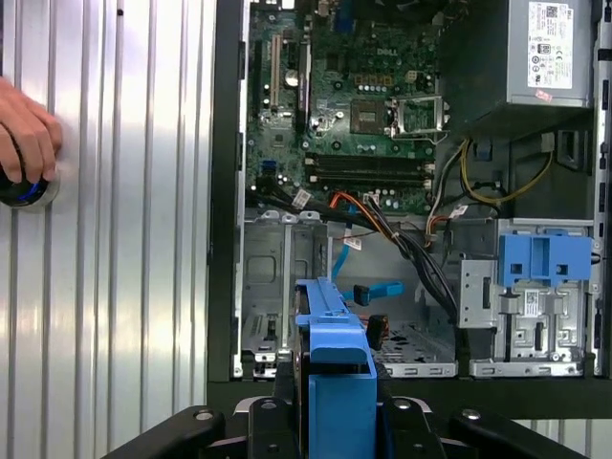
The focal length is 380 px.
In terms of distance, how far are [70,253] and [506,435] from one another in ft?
1.65

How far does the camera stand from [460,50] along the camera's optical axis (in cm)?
43.0

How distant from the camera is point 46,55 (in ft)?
1.53

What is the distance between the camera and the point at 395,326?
49.1 centimetres

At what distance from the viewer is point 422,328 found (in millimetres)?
488

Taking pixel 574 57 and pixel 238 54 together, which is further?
pixel 574 57

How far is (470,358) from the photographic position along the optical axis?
33.3 cm

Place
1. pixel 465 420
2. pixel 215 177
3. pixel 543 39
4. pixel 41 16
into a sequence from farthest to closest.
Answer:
pixel 41 16, pixel 543 39, pixel 215 177, pixel 465 420

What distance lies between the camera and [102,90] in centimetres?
47.0

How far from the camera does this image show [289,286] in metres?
0.33

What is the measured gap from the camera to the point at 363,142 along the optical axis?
473mm

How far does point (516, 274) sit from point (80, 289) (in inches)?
19.07

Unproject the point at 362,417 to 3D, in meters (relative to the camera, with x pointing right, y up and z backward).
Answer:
(0.019, -0.058, -0.120)

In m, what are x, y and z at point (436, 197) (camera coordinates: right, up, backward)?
(0.166, 0.048, -0.477)

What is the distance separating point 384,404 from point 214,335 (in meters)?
0.21

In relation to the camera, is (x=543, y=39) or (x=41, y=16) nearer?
(x=543, y=39)

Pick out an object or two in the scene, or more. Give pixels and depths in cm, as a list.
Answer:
- disk (336,336): 12.6 cm
- round dark knob (26,191): 42.9 cm

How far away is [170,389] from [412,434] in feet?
1.48
